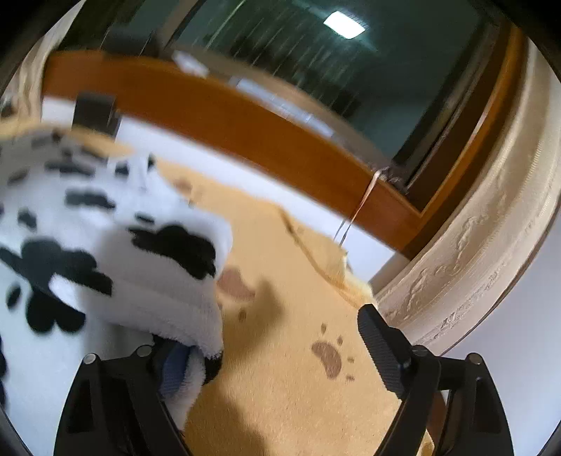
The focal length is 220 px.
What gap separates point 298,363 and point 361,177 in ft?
1.14

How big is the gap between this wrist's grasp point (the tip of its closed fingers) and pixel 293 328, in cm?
8.9

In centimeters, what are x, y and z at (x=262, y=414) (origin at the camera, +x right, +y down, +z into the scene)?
(-1.5, 12.1, 12.0)

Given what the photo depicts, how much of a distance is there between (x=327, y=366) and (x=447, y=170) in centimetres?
53.2

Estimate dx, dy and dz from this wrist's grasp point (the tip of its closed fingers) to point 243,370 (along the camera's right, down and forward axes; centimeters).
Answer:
(-3.1, 5.8, 1.4)

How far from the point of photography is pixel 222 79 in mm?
317

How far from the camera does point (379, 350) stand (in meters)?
0.08

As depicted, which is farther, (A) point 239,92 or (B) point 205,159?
(B) point 205,159

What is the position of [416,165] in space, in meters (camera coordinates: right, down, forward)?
(0.366, -0.218, 0.482)

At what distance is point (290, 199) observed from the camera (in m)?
0.41

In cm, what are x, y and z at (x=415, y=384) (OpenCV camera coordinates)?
(4.5, 4.7, 5.1)

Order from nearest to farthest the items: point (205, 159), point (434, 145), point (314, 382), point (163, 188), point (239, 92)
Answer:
1. point (314, 382)
2. point (163, 188)
3. point (239, 92)
4. point (205, 159)
5. point (434, 145)

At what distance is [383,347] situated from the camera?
7.7cm

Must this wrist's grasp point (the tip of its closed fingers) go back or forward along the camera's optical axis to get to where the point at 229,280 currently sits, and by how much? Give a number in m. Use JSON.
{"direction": "forward", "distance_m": 0.082}

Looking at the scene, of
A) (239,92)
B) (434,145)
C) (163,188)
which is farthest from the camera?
(434,145)

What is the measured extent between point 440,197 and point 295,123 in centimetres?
39.8

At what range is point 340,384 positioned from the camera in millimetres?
172

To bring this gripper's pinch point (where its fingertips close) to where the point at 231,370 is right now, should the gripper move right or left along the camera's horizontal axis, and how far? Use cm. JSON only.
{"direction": "left", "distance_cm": 3.9}

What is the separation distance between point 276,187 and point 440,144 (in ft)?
1.55

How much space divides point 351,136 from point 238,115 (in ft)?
0.83

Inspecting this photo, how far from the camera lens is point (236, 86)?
282 millimetres

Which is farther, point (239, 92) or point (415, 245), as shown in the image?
point (415, 245)

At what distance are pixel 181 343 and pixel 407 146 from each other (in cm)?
66.4

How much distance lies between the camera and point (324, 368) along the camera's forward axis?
18.1 centimetres

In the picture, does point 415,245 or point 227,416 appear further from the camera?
point 415,245

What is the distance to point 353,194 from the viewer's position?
1.348ft

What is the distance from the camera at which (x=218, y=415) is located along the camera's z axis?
0.344 feet
